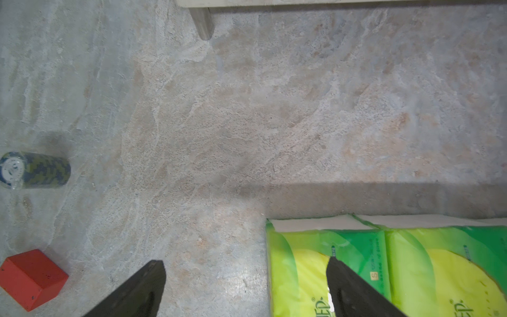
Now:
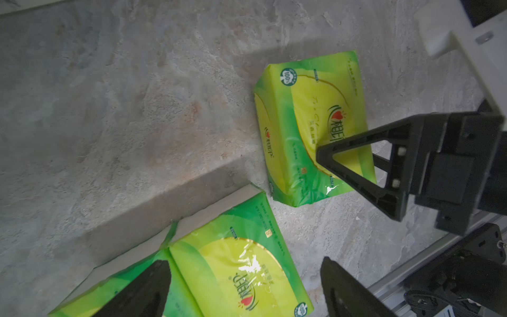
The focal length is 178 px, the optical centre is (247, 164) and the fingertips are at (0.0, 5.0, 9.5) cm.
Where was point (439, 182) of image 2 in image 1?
out of view
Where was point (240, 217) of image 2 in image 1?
[477, 240]
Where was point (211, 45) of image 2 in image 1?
[440, 69]
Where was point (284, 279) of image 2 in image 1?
out of view
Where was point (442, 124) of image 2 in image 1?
out of view
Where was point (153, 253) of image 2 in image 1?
[370, 229]
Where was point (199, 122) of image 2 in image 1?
[403, 132]
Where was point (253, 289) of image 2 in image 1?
out of view
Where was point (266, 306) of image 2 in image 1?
out of view
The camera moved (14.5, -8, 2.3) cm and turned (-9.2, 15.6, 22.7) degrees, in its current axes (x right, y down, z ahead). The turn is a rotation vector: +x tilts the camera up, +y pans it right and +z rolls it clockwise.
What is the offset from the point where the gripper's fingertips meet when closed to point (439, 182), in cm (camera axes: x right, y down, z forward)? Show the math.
Match in image 1: out of view, so can't triangulate
Depth ≈ 11.7 cm
Right of the camera = (x − centre x) × depth ÷ focal length = (439 − 247) × 11.7 ÷ 178 = 12.6 cm
Down from the camera = (y − centre y) × depth ÷ focal length = (182 − 164) × 11.7 ÷ 178 = 1.2 cm
Offset = (right, down, depth) − fingertips = (12.6, 1.2, 11.7) − (0.0, 5.0, 9.5) = (12.6, -3.8, 2.2) cm
Would closing now pinch that exact spot? no
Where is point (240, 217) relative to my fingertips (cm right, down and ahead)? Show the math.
Match in image 1: (477, 240)
Lens distortion: small
Without the rotation = (477, 240) rotated by (9.2, -15.6, -22.7) degrees = (381, 133)
Disparity in x = 381 − 240 = 141 px
Pixels from centre = 381 − 247 = 134 px
Depth = (focal length × move right − pixels from centre × move ahead) ÷ disparity = (178 × 14.5 − 134 × 2.3) ÷ 141 = (2581 − 308.2) ÷ 141 = 2272.8 ÷ 141 = 16.1 cm
Right of the camera ≈ -0.7 cm
Down from the camera ≈ 4.5 cm
Offset = (right, down, depth) − fingertips = (-0.7, 4.5, 16.1) − (0.0, 5.0, 9.5) = (-0.7, -0.5, 6.6) cm
Would closing now pinch that exact spot? no
